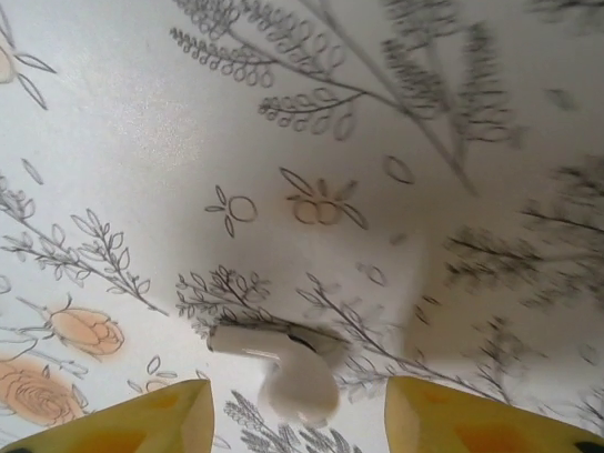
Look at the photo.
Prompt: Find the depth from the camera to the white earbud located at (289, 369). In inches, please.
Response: 4.0 inches

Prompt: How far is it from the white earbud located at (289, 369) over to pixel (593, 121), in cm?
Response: 7.7 centimetres

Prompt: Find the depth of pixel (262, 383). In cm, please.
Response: 11.1 centimetres

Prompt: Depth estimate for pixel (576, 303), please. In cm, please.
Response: 8.8 centimetres

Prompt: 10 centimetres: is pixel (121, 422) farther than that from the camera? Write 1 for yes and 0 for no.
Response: 0

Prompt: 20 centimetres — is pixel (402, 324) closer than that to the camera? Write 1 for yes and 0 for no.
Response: 1

